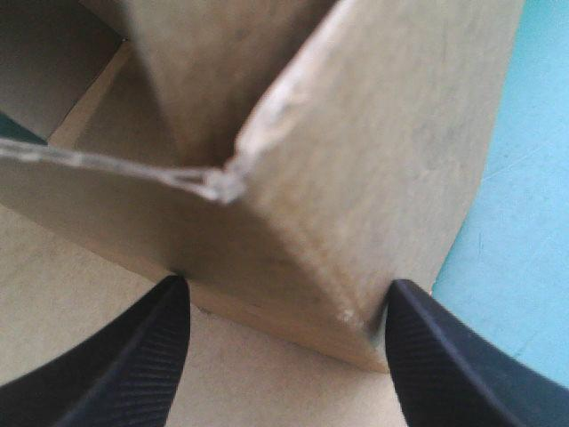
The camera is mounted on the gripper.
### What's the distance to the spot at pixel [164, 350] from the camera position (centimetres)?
10.0 centimetres

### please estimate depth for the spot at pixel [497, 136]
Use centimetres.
26.2 centimetres

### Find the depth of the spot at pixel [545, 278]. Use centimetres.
21.7 centimetres

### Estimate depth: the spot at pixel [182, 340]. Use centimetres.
11.4 centimetres

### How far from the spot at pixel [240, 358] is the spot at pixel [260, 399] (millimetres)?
22 millimetres

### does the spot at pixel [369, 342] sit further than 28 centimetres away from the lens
No

